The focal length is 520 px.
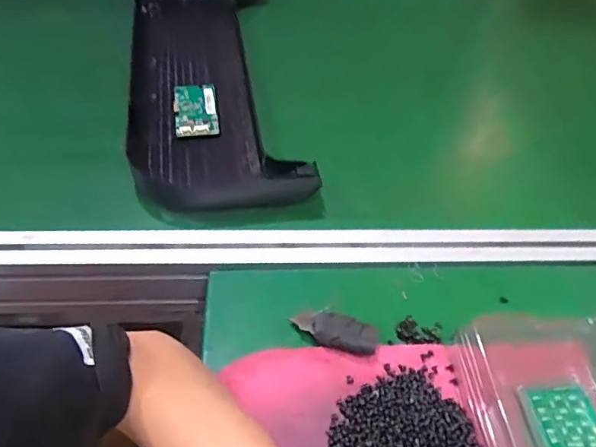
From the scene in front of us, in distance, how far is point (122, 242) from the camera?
1.623 feet

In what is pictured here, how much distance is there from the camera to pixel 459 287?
0.469 meters

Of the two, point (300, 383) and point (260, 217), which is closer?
point (300, 383)

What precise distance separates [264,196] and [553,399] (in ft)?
1.010

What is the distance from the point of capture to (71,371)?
306 millimetres

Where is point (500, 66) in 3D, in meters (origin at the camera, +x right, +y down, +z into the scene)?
(0.387, -0.300, 1.012)

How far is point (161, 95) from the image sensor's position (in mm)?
652

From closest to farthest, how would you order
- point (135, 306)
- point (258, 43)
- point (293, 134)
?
point (135, 306) → point (258, 43) → point (293, 134)

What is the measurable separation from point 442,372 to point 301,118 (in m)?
0.778

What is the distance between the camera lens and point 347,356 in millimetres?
412

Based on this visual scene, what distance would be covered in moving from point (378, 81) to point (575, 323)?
79.8cm

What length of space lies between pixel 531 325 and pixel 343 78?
0.824 meters

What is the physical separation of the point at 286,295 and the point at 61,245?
8.54 inches

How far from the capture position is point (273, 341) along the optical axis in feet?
1.431

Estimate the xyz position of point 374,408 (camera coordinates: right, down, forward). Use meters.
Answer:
(0.056, 0.135, 0.380)

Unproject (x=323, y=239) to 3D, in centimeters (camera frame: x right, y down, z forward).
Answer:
(2.5, 1.5, 51.6)

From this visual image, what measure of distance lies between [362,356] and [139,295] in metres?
0.233

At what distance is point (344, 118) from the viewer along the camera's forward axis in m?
1.154

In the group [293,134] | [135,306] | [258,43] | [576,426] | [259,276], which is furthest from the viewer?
[293,134]

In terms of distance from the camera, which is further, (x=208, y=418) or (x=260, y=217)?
(x=260, y=217)

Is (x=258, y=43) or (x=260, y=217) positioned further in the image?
(x=258, y=43)

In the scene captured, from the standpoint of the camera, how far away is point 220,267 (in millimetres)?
481

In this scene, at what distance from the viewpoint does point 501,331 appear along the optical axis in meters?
0.403
